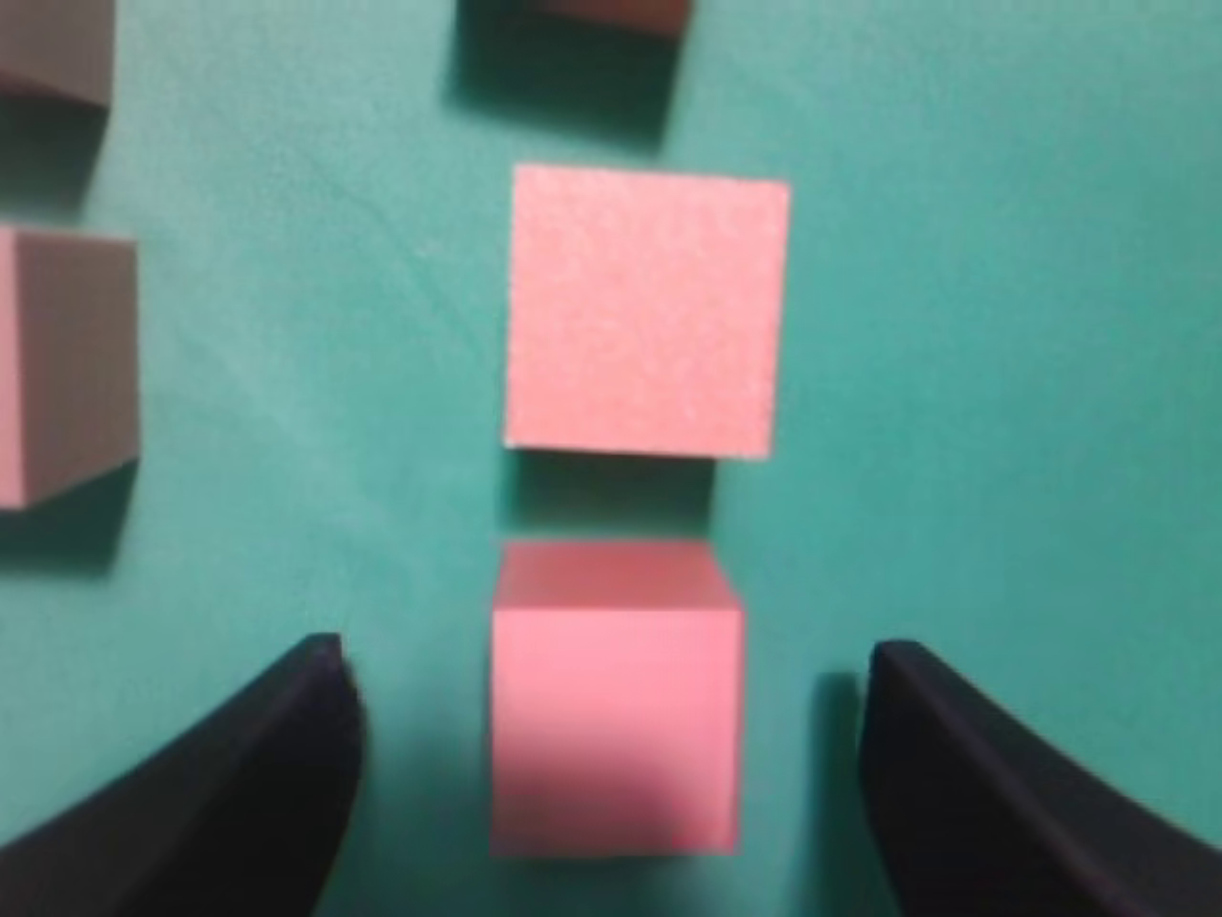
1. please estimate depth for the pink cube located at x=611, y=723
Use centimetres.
10.8
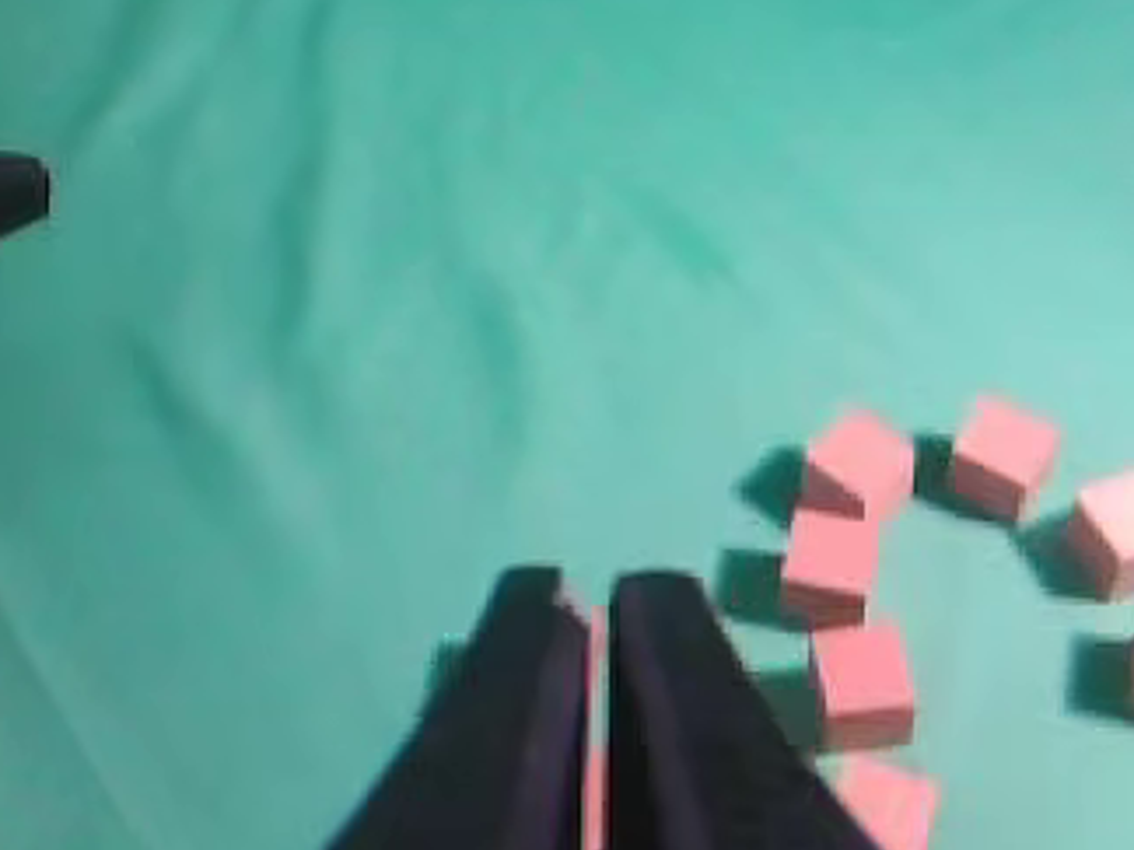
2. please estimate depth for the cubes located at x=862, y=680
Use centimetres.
56.3
